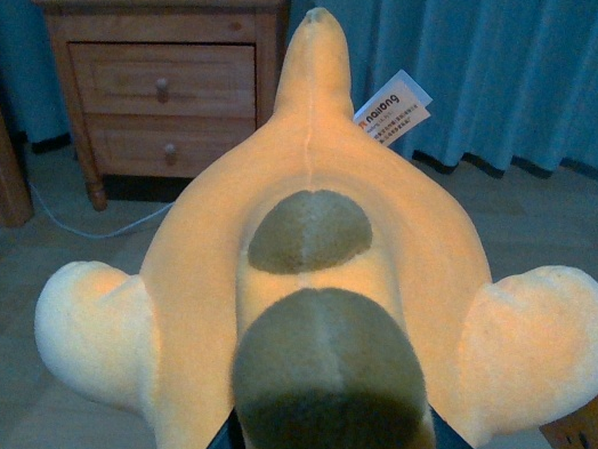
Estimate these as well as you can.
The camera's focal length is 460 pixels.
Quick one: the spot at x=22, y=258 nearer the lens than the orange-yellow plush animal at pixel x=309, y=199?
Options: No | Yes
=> No
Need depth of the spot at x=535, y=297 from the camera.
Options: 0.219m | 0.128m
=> 0.128m
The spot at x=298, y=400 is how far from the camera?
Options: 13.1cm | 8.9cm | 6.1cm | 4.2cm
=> 6.1cm
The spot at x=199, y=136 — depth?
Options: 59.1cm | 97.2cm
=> 97.2cm
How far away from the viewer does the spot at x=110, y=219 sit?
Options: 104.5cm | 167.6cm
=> 104.5cm
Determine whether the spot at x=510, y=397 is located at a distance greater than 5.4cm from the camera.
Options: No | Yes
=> Yes
